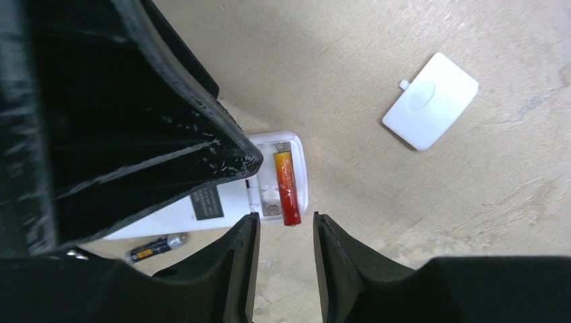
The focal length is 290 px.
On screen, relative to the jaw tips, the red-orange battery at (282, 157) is higher.
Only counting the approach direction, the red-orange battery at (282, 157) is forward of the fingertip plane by 0.032 meters.
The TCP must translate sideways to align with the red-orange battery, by 0.003 meters left.
